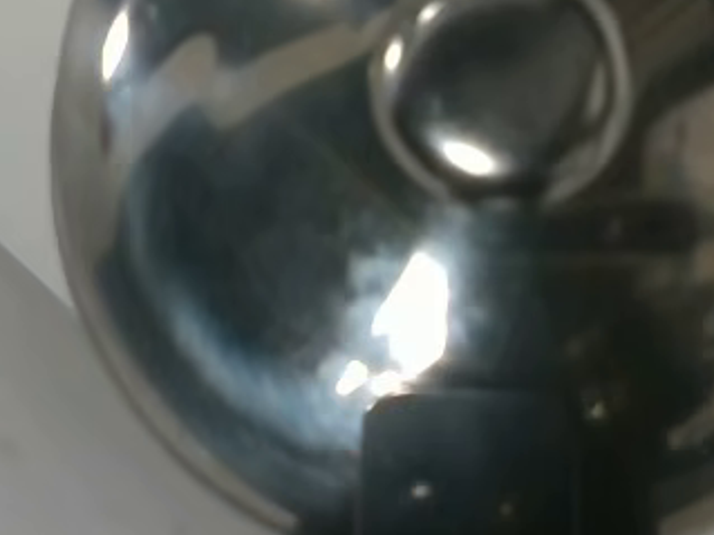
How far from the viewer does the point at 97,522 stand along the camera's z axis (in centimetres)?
43.7

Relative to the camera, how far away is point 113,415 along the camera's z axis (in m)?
0.446

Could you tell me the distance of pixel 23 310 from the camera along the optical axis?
17.62 inches

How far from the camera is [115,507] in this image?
17.32 inches

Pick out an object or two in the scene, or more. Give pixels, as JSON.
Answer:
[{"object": "teapot", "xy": [486, 137]}]

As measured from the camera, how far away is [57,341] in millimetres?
446

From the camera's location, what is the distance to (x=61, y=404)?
44.4cm
